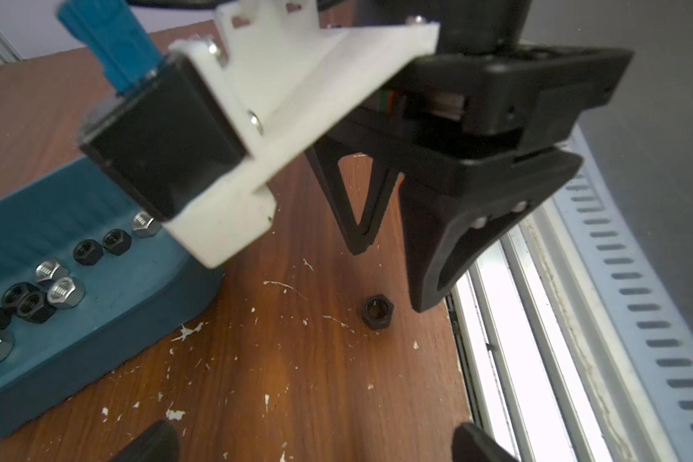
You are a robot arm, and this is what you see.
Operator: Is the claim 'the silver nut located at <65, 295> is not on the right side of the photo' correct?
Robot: yes
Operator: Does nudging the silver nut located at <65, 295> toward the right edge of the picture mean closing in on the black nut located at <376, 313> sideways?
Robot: yes
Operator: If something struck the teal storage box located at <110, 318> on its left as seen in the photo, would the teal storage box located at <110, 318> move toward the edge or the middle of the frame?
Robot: the middle
